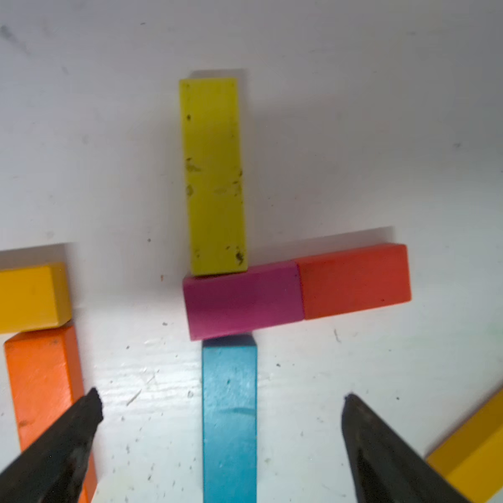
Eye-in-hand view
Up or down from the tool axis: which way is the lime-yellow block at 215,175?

Up

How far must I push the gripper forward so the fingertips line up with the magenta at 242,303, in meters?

0.054 meters

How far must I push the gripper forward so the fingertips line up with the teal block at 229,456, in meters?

0.025 meters

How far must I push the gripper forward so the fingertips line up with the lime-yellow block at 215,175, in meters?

0.074 meters

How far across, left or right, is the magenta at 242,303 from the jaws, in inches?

Right by 0.6 inches

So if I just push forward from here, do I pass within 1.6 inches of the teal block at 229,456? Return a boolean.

False

